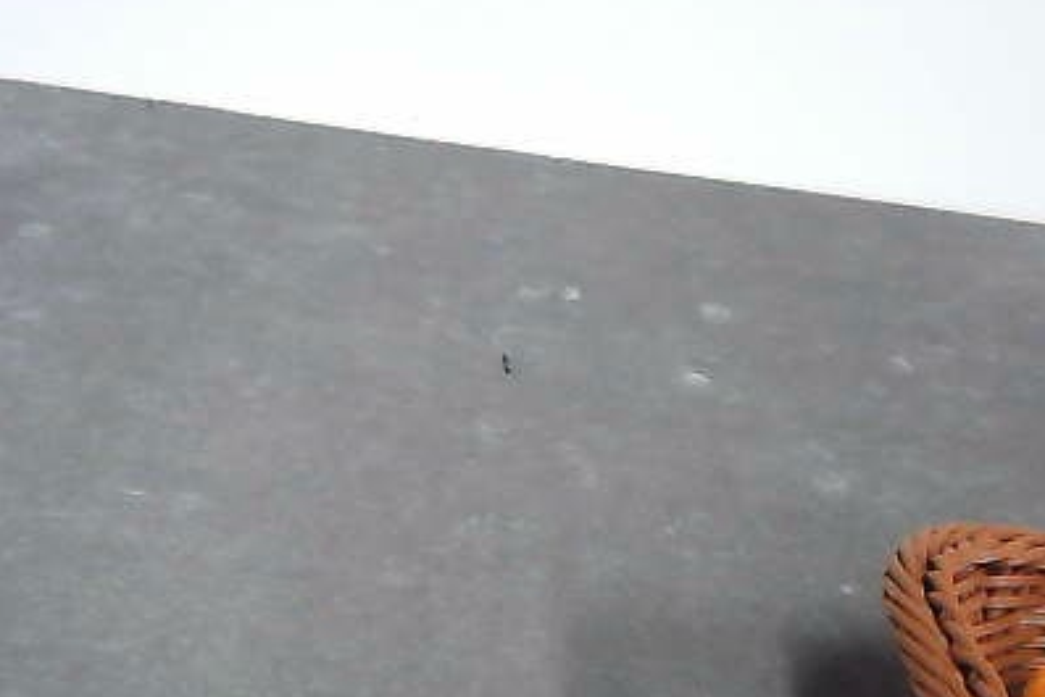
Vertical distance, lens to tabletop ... 8 inches
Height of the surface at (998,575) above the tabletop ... 2 inches
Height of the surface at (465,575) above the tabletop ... 0 inches
